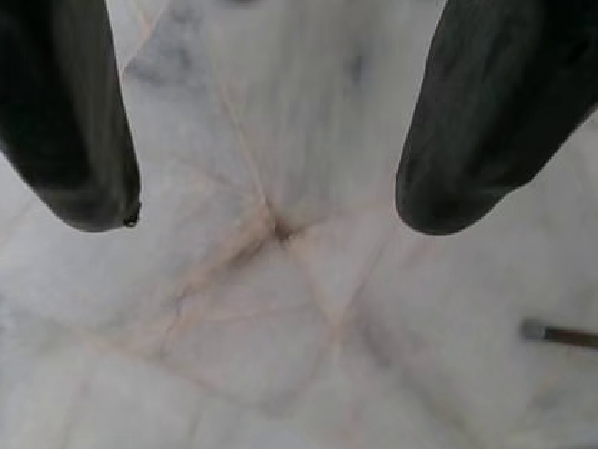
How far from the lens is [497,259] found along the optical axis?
0.767 metres

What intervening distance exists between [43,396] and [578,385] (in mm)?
737

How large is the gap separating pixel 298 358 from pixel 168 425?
18.6cm

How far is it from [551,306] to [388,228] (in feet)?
0.903

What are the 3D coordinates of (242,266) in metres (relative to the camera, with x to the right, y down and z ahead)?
(-0.069, 0.051, 0.692)

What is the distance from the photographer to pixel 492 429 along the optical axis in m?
0.810

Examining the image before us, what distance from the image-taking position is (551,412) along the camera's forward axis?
83.2cm

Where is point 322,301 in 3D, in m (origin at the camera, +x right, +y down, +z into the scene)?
(0.029, 0.096, 0.717)

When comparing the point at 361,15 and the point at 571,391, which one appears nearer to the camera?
the point at 361,15

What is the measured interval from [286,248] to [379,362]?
0.650ft

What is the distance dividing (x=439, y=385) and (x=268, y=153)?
386 mm

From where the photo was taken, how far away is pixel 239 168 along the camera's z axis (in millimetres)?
676

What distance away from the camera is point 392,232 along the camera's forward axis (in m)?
0.725

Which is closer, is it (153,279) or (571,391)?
(153,279)

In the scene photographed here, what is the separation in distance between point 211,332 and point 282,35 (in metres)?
0.359

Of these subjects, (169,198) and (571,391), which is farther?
(571,391)

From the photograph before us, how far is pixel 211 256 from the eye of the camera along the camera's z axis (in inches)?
26.87

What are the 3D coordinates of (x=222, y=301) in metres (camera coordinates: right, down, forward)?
(-0.094, 0.094, 0.692)

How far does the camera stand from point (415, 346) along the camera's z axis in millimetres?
752

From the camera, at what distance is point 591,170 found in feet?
2.625

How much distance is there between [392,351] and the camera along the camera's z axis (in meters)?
0.746
